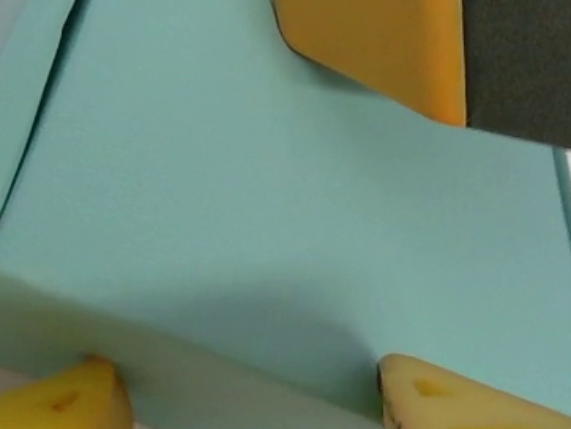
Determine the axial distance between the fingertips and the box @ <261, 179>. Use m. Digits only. 0.018
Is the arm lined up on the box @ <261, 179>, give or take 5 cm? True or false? true
